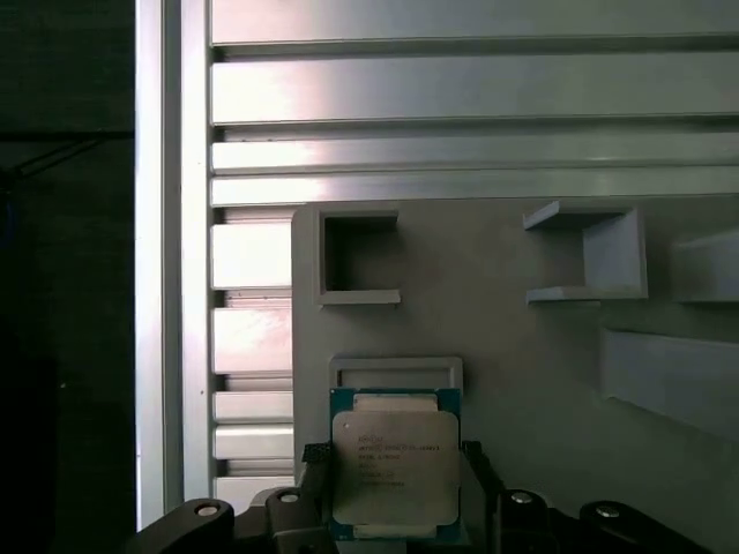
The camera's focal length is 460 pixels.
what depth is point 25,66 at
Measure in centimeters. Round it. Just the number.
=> 110
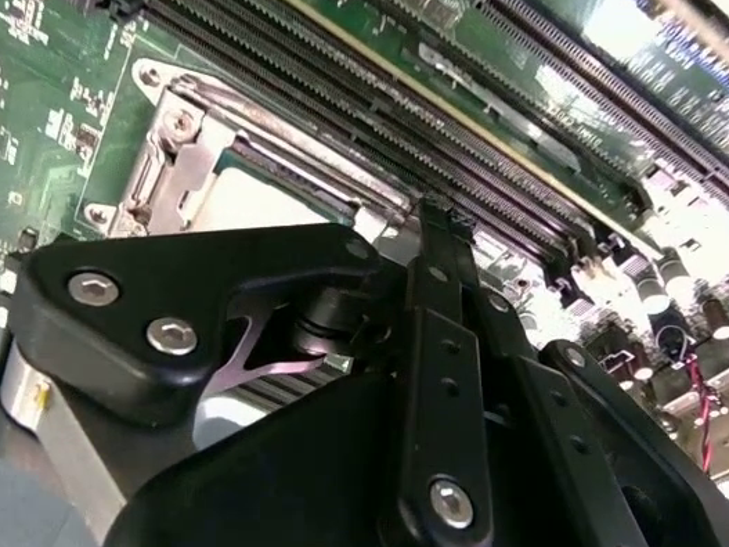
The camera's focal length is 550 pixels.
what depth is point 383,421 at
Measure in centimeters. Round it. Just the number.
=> 8
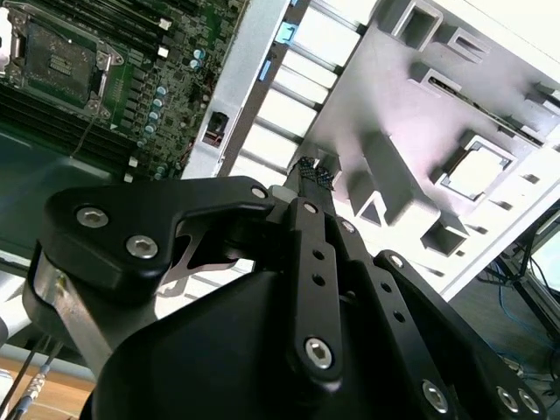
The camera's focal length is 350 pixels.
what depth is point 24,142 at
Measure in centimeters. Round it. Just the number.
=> 35
